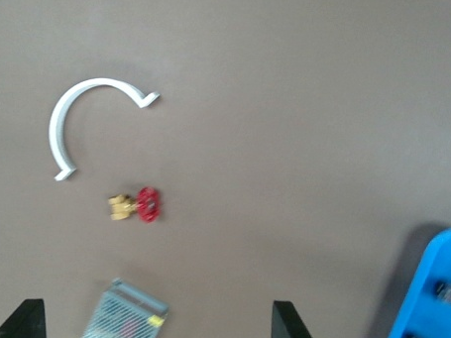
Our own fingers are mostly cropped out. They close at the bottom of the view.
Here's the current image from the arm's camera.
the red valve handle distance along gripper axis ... 389 mm.
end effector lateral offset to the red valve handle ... Left 41 mm.
